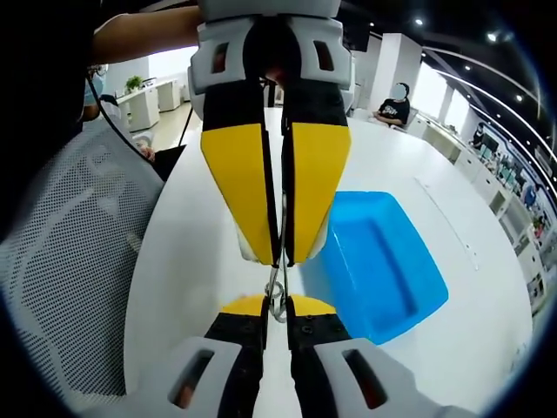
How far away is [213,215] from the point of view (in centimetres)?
23.4

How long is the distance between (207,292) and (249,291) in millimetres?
43

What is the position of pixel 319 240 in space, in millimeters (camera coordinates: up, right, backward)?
(-10, 13, -61)

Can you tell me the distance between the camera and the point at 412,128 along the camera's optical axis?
7.113 feet

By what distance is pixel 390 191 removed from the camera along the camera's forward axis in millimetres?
326

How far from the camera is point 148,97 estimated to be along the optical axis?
201.8cm

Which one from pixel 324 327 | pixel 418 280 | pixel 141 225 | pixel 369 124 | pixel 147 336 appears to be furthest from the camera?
pixel 369 124

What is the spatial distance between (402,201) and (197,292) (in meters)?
0.372

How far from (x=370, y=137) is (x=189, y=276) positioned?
25.64 inches

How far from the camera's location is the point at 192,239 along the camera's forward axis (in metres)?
0.204

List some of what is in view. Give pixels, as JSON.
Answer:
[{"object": "tweezers", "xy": [276, 292]}]

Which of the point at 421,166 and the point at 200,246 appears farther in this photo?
the point at 421,166

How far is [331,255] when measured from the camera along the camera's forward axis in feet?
0.572

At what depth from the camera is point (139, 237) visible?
0.695 ft

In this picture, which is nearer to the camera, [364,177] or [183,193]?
[183,193]

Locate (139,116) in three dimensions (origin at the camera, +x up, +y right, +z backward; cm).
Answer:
(165.2, -240.4, -213.6)

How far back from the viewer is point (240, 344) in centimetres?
5.6

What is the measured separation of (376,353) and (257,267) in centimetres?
15.6
